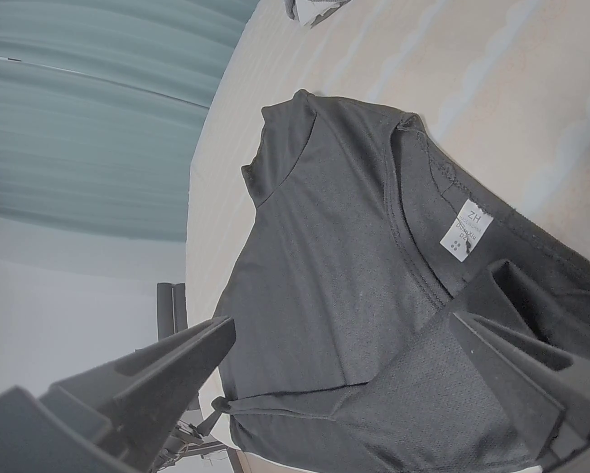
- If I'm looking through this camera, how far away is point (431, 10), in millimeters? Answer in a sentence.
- The camera is separated from point (431, 10) by 118 mm.
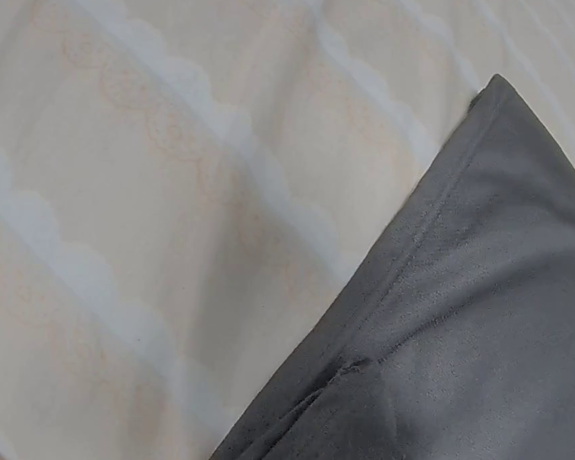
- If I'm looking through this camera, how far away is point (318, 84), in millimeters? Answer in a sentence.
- The camera is separated from point (318, 84) by 164 mm.
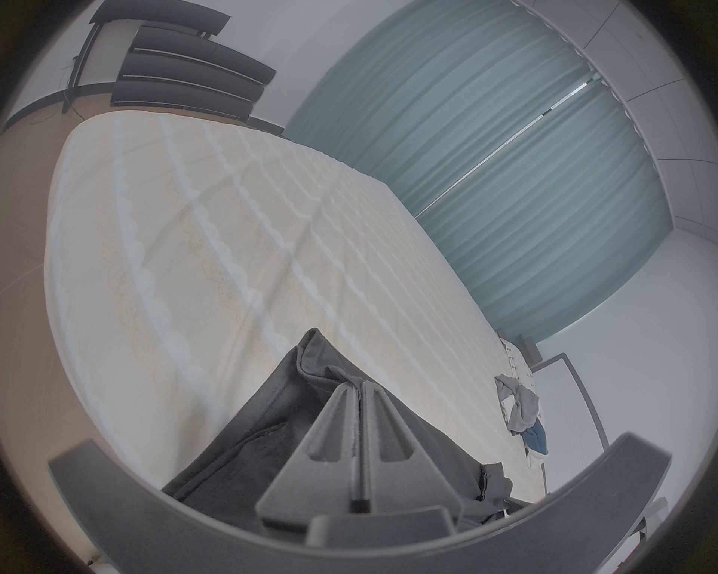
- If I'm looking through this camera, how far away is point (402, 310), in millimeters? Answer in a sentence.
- The camera is separated from point (402, 310) by 369 mm.
